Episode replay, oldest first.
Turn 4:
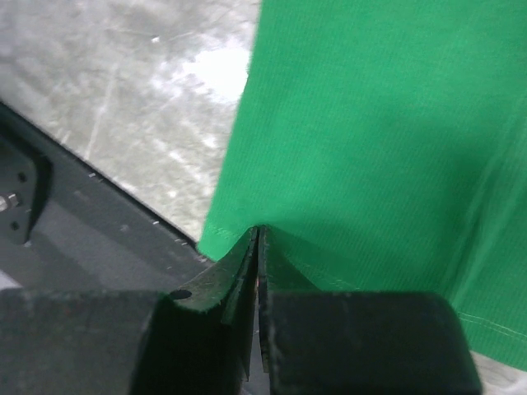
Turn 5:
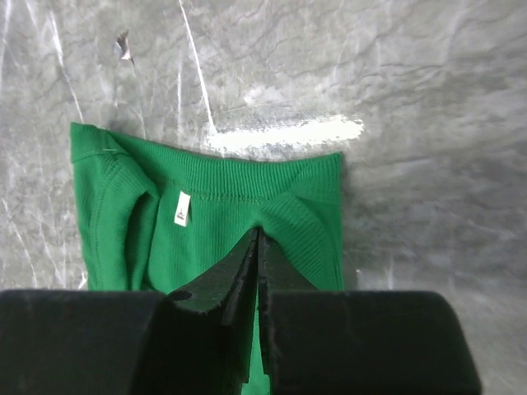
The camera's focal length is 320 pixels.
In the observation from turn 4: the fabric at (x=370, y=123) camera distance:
0.124 m
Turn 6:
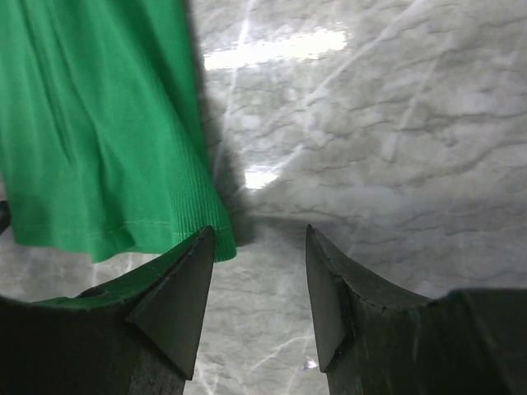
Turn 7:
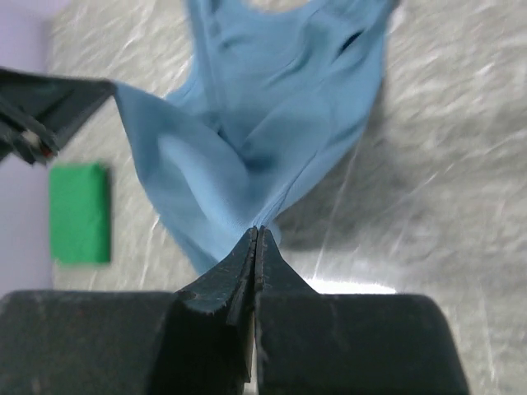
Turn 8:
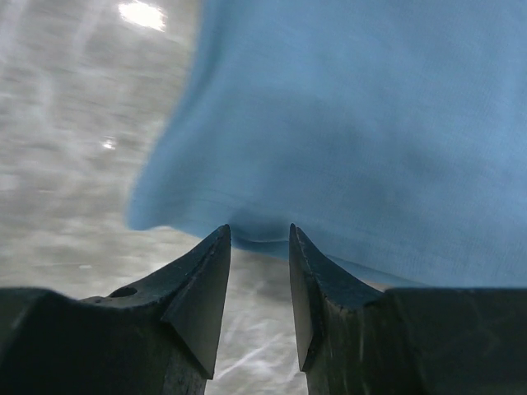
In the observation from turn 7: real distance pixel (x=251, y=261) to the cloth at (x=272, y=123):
0.308 m
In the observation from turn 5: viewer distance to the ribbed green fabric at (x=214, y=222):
0.175 m
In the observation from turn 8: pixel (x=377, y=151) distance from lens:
0.148 m
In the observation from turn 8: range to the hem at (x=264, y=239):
0.162 m
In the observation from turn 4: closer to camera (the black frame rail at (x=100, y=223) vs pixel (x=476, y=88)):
pixel (x=476, y=88)
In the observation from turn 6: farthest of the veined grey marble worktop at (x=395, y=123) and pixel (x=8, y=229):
pixel (x=8, y=229)
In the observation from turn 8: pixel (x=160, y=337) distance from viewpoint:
0.061 m
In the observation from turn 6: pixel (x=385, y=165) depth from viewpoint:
0.130 m
